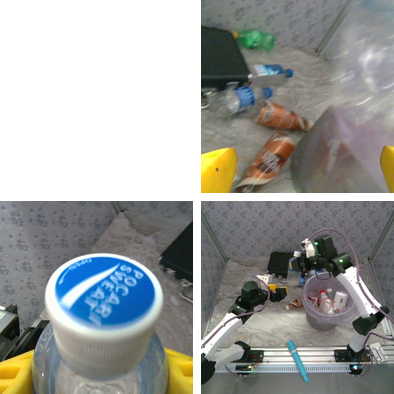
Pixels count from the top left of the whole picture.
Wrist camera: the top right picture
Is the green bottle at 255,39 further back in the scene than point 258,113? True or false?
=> true
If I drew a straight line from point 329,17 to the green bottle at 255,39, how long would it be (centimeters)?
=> about 41.2 cm
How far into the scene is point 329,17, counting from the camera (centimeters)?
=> about 76.4 cm
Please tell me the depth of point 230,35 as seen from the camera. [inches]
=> about 18.9 in
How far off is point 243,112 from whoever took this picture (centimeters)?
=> about 40.8 cm
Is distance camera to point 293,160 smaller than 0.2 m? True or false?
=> false
